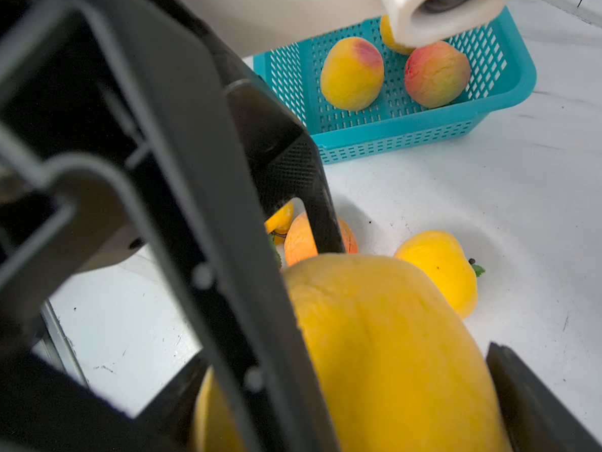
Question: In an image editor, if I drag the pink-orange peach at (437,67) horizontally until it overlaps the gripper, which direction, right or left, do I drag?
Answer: Left

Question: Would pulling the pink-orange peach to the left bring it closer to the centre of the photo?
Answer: Yes

